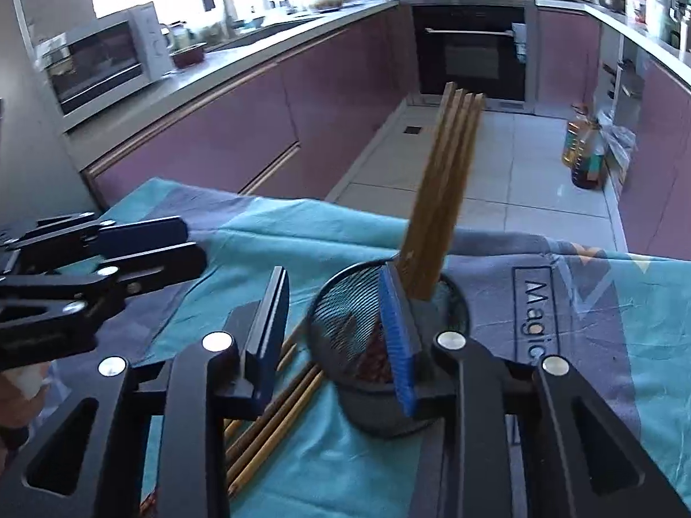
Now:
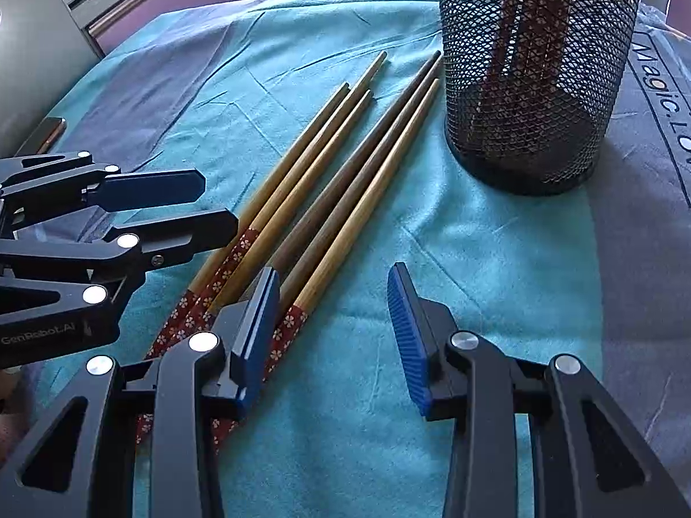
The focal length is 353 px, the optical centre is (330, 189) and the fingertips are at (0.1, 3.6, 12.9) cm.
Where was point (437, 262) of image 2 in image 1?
[314, 470]
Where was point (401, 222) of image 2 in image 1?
[298, 445]
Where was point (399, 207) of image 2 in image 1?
[298, 436]
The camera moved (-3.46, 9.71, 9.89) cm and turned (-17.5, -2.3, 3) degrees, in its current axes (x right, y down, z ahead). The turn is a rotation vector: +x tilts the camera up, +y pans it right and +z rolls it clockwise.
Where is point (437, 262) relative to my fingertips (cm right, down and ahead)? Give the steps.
Same point in image 1: (314, 470)
Lens distortion: too large to triangulate
Estimated depth ≈ 12.6 cm
Right of the camera ≈ 4.0 cm
Down from the camera ≈ 2.8 cm
From the fingertips = (right, down, depth) - fingertips = (4.0, 2.8, 12.6) - (0.1, 3.6, 12.9) = (3.9, -0.8, -0.3) cm
Between the fingers? maybe
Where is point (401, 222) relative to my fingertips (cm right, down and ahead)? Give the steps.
Same point in image 1: (298, 445)
Lens distortion: too large to triangulate
Estimated depth ≈ 14.1 cm
Right of the camera = (x - centre x) * depth / focal length = (401 - 330) * 14.1 / 353 = 2.8 cm
Down from the camera = (y - centre y) * depth / focal length = (222 - 189) * 14.1 / 353 = 1.3 cm
From the fingertips = (right, down, depth) - fingertips = (2.8, 1.3, 14.1) - (0.1, 3.6, 12.9) = (2.7, -2.3, 1.2) cm
Between the fingers? no
